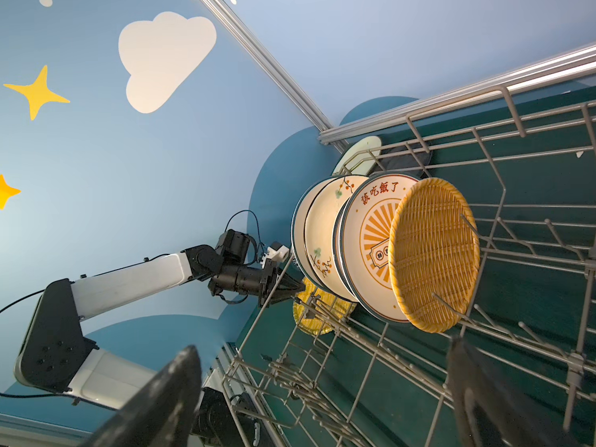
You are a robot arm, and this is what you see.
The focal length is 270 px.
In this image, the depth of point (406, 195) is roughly 298 mm.
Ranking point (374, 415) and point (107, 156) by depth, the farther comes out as point (107, 156).
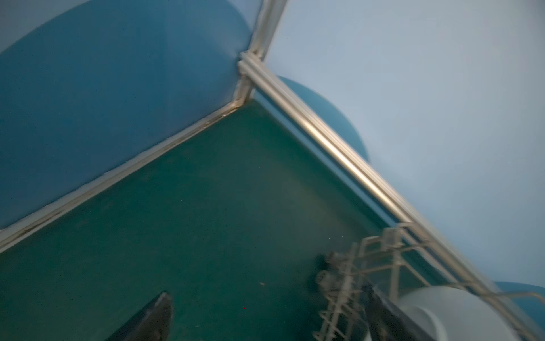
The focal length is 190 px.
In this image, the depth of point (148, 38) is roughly 238 mm.
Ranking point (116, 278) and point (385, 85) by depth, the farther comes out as point (385, 85).
